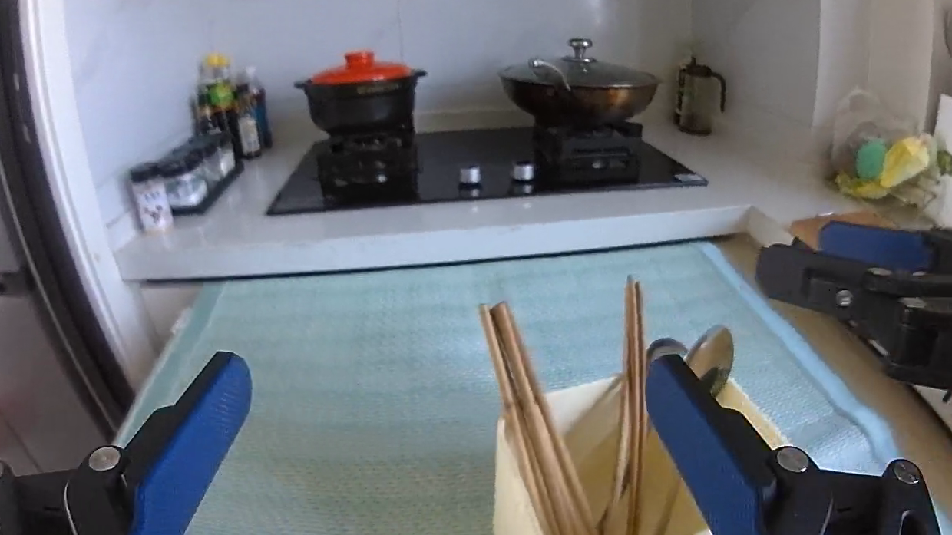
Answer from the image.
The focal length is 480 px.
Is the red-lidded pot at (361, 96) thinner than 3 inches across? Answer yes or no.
No
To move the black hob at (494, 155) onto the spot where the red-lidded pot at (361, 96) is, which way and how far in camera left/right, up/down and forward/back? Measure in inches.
Left: 9.4 inches, up: 3.3 inches, back: 5.4 inches
